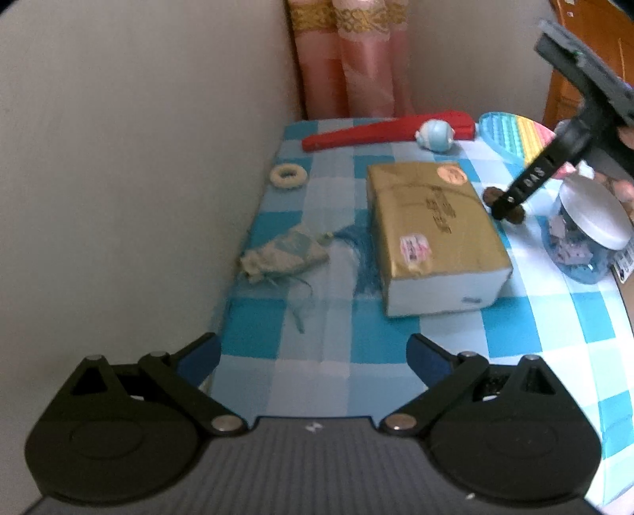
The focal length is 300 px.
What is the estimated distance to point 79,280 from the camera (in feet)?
0.322

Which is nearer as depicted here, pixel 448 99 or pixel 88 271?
pixel 88 271

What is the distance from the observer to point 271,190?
34.6 cm

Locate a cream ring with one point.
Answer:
[288,175]

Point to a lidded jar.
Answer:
(587, 238)

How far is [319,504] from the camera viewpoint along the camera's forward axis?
3.7 centimetres

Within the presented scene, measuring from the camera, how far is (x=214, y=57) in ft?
0.653

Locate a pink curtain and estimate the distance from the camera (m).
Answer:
(357, 71), 0.441 m

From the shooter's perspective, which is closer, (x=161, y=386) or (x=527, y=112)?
(x=161, y=386)

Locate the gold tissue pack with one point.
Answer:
(432, 226)

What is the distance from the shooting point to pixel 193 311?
198 millimetres

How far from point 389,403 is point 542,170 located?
0.198m

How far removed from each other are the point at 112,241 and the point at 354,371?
0.175 metres

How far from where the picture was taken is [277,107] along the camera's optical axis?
39.7 cm

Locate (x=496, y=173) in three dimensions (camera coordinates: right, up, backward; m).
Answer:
(0.243, 0.121, -0.326)

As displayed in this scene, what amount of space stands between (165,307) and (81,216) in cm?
8.3

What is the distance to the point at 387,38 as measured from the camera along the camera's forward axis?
1.240ft

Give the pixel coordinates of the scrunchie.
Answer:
[490, 195]

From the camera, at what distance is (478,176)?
1.064ft

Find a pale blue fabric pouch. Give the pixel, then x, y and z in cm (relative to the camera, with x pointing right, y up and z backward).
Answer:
(283, 254), at (-2.6, 0.9, -25.2)

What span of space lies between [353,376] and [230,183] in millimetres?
197

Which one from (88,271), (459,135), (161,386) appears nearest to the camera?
(161,386)

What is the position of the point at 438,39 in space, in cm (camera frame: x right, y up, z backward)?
(44.1, 79.6, -75.0)
